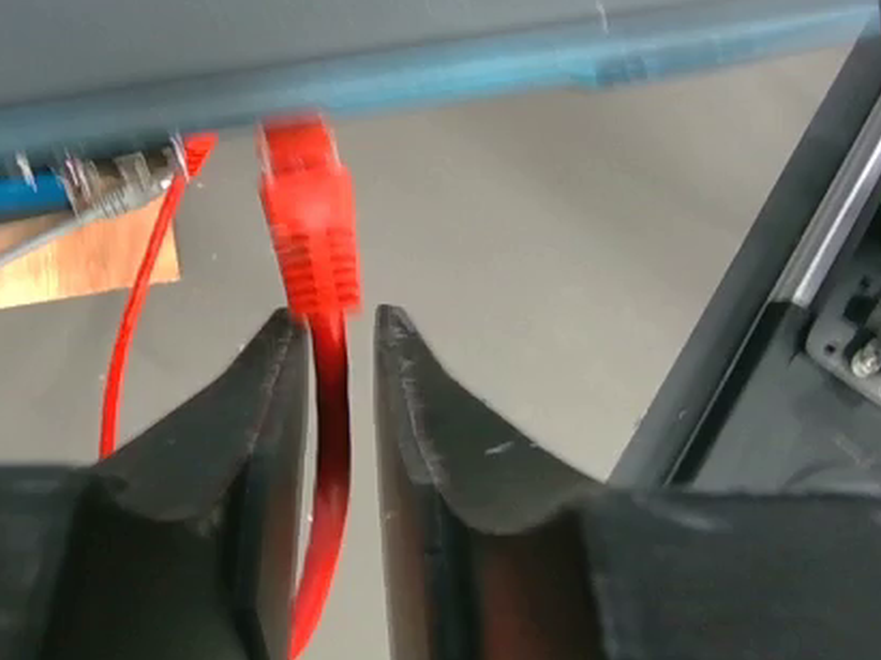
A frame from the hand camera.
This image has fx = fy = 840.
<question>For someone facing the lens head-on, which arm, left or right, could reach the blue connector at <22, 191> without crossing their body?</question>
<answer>right</answer>
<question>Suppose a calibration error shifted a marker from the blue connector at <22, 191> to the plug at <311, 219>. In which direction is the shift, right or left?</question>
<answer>right</answer>
